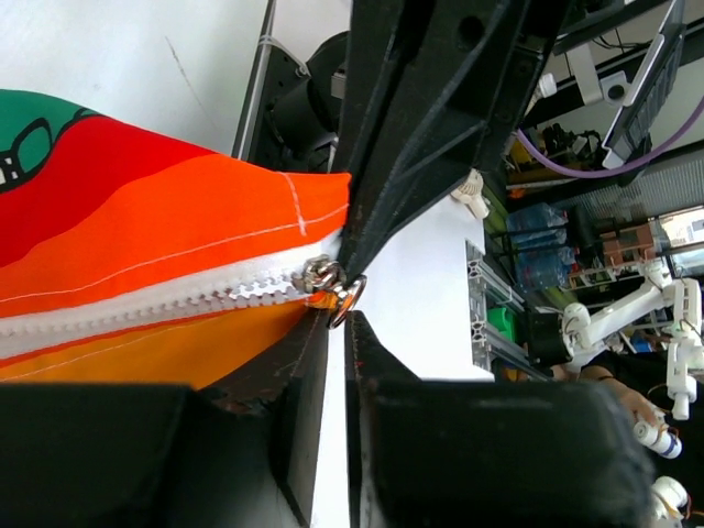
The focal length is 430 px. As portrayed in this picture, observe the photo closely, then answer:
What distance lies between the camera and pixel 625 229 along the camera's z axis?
395.3 cm

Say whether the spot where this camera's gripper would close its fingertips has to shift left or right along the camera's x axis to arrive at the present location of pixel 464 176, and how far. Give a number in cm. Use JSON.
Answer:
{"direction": "right", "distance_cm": 5.2}

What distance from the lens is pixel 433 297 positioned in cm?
66.6

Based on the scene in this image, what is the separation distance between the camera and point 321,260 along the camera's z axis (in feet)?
0.441

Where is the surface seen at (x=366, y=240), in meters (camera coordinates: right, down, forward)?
(0.005, -0.009, 0.139)

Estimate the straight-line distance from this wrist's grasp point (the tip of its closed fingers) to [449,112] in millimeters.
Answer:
81

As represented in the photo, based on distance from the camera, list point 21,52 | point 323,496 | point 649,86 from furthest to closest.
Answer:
point 649,86 > point 323,496 > point 21,52

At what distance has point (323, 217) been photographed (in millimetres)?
131

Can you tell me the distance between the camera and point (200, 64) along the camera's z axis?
0.402 meters

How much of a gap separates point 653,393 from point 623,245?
376.1cm

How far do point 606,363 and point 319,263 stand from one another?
95.4 cm

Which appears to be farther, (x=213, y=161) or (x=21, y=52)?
(x=21, y=52)

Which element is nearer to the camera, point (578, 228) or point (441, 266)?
point (441, 266)

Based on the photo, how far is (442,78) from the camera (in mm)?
121

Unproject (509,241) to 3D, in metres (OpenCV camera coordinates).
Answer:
(1.455, -0.245, 3.976)

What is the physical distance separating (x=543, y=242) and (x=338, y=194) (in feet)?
13.430

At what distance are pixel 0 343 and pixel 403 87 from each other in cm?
14.3

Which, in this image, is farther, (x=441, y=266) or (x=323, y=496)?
(x=441, y=266)

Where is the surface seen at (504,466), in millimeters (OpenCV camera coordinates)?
(11, 14, 31)

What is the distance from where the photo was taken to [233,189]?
132 mm

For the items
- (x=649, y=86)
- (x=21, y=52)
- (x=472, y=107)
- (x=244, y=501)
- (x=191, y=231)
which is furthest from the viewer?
(x=649, y=86)

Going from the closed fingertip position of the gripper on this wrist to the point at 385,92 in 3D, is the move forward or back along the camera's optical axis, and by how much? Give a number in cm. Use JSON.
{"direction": "back", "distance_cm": 2.1}

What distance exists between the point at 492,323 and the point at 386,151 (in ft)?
2.438

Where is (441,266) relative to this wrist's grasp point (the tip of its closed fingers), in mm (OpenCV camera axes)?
(154, -19, 566)

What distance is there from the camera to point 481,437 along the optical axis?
1.25 inches

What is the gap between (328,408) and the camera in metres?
0.428

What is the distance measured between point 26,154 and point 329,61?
0.266 m
